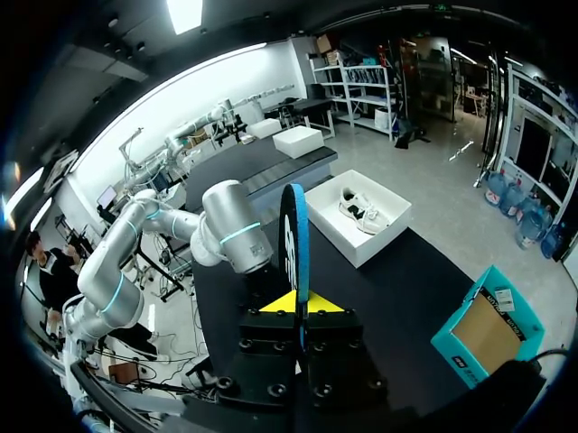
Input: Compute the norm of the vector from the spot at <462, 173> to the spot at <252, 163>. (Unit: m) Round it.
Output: Approximately 2.83 m.
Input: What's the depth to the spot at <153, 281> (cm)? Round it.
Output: Approximately 193 cm.
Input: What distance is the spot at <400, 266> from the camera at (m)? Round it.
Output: Approximately 0.64 m.
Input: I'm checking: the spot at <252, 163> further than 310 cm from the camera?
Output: No.
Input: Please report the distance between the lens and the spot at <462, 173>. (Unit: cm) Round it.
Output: Approximately 197 cm.
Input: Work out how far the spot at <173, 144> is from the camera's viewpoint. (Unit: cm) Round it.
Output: Approximately 100 cm.
